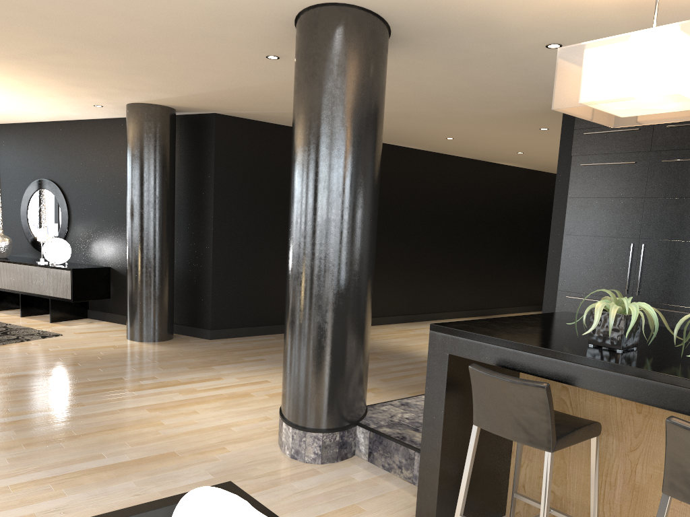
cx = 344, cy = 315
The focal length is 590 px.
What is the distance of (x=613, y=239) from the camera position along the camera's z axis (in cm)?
523

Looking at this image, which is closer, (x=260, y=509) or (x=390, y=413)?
(x=260, y=509)

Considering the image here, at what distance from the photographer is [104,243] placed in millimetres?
8149

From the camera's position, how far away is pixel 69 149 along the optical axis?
828 centimetres

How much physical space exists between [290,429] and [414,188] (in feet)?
20.6

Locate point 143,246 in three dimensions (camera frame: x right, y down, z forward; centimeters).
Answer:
(-234, -81, 691)

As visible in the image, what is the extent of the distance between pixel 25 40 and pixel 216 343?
3767 mm

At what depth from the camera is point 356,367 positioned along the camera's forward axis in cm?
382

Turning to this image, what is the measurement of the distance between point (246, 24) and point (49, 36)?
1601 mm

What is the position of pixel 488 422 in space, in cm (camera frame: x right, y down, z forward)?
(60, 45, 248)

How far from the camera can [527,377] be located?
120 inches

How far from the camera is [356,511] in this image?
3.17m

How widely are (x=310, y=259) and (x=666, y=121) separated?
6.46 ft

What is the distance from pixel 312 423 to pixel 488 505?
1187 mm

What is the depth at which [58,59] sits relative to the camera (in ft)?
16.2

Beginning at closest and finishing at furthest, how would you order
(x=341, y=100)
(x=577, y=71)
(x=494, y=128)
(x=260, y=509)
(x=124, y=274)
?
(x=260, y=509), (x=577, y=71), (x=341, y=100), (x=494, y=128), (x=124, y=274)

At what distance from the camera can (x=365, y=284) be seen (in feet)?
12.4

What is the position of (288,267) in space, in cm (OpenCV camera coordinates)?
(-36, -31, 381)

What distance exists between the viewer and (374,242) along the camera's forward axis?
389cm

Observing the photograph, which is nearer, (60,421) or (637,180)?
(60,421)

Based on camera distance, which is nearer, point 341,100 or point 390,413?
point 341,100

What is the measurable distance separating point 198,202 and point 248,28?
3640 millimetres

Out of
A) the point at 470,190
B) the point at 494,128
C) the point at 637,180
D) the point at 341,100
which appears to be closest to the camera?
the point at 341,100
